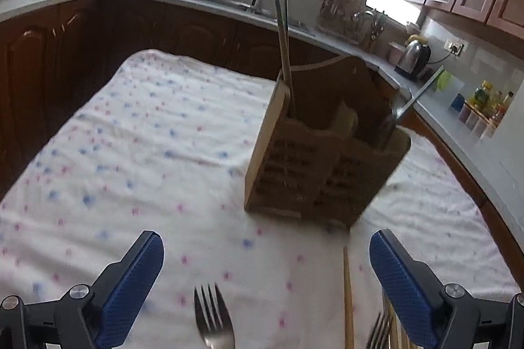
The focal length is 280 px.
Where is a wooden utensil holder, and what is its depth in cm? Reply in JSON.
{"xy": [308, 171], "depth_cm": 28.2}
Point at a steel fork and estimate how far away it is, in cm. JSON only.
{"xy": [212, 319], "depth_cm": 19.1}
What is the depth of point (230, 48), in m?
1.250
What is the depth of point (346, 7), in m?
1.449
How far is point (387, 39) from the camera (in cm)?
171.4
